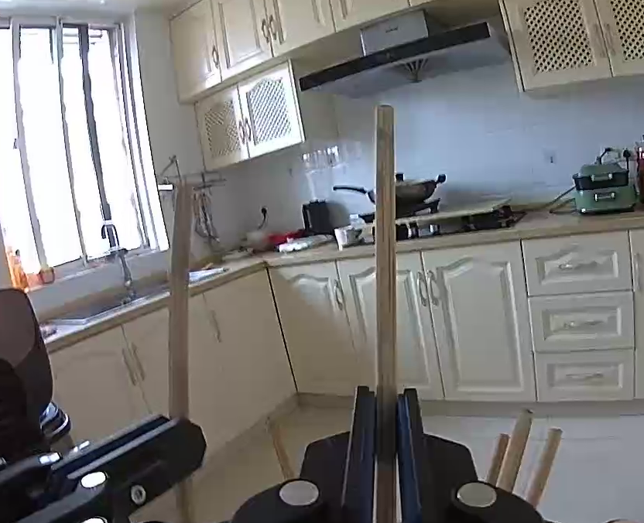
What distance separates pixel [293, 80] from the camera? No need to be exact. The z-distance from the camera to pixel [293, 80] is 7 ft.
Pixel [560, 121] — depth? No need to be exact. Pixel [560, 121] appears at a camera distance of 6 ft.
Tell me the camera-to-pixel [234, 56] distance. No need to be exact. In this image, the depth of pixel [234, 56] is roughly 7 ft.
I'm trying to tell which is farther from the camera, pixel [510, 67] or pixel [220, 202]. When pixel [510, 67] and pixel [220, 202] are compared by camera distance, the farther is pixel [220, 202].
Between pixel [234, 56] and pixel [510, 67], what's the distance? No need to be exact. The distance of pixel [234, 56] from pixel [510, 67] is about 4 ft.
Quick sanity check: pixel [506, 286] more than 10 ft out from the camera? no
